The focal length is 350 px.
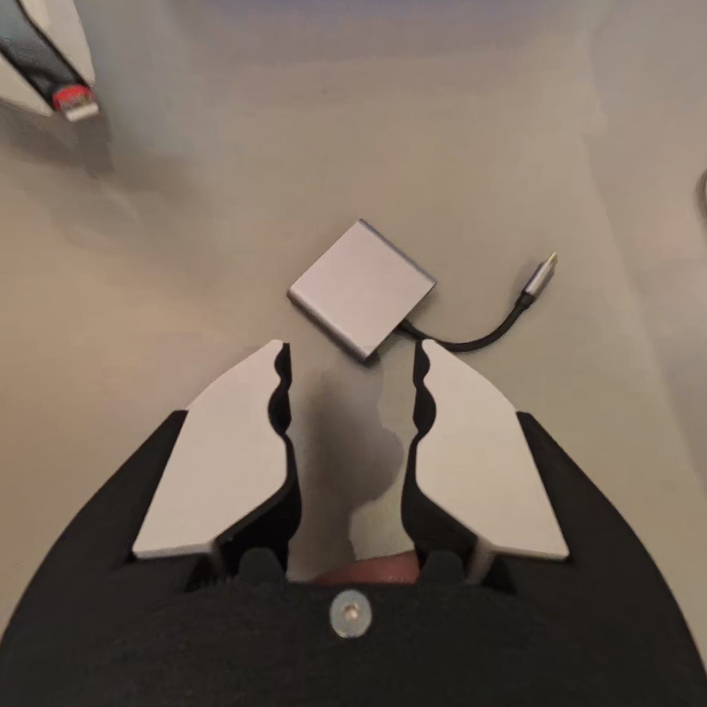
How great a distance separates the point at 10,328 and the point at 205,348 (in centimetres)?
8.9

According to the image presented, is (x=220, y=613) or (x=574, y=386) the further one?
(x=574, y=386)

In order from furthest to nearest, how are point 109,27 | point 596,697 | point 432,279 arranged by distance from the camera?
1. point 109,27
2. point 432,279
3. point 596,697

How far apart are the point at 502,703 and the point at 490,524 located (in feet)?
0.089

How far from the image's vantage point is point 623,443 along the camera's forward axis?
18.2 cm

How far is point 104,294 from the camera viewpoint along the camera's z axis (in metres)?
0.175

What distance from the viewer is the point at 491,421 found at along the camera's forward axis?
0.087 m

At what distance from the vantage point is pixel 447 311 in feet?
0.624

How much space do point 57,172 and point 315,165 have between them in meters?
0.133

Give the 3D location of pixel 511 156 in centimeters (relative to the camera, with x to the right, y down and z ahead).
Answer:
(9.5, -11.7, 21.7)

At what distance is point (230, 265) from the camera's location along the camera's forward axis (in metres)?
0.185

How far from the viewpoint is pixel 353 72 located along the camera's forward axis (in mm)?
221

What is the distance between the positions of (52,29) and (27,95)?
2.6cm

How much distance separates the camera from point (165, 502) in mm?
67

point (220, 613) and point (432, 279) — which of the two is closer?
point (220, 613)

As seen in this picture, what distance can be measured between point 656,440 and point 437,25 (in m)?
0.281

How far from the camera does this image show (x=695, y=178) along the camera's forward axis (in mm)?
225

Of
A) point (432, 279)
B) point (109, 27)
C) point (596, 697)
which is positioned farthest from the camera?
point (109, 27)

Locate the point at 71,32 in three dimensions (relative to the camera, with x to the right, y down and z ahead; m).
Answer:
(-0.108, -0.123, 0.143)

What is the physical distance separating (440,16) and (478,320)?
203mm

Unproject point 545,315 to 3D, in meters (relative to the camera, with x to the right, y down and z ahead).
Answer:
(0.106, -0.020, 0.195)

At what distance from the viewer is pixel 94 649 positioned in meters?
0.047
